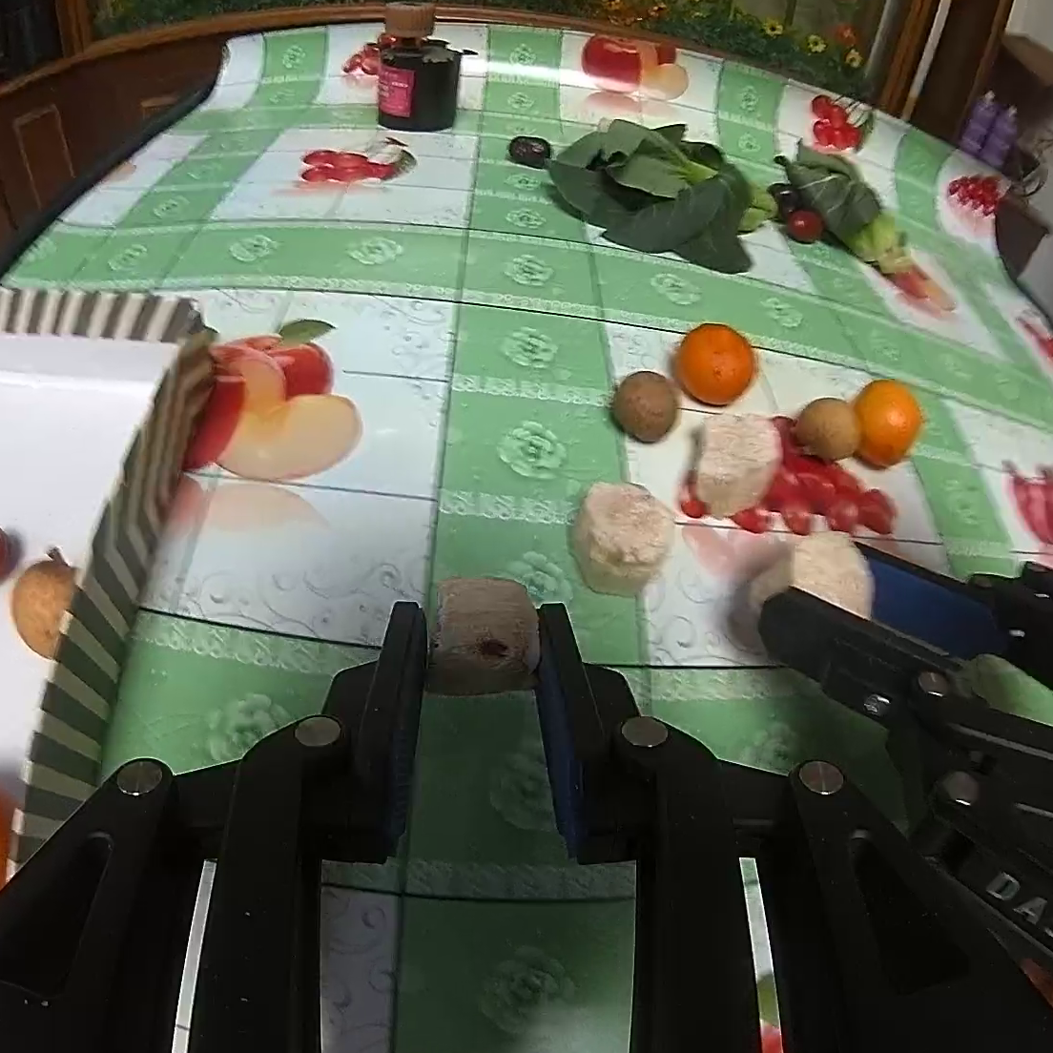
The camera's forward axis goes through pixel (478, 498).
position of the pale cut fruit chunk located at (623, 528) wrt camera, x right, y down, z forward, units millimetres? (38, 12, 148)
